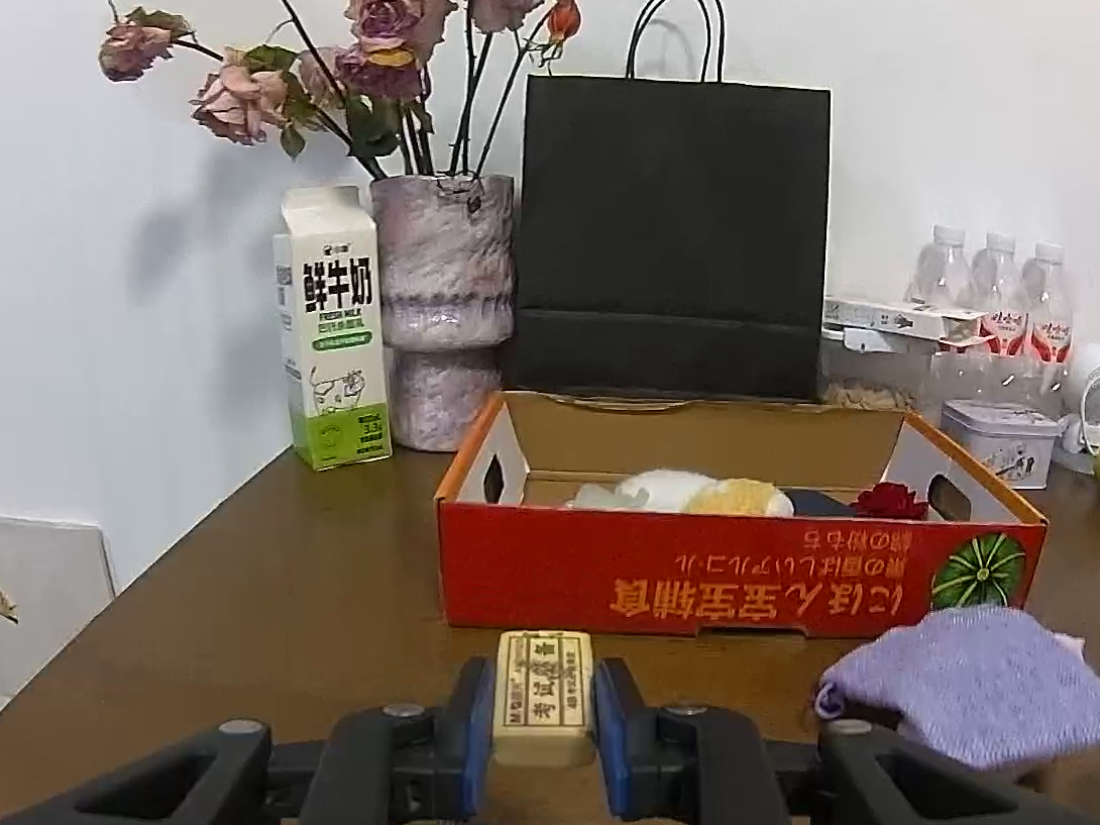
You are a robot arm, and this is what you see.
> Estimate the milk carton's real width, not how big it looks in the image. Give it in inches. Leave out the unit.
3.2
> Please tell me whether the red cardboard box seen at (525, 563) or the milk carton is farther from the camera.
milk carton
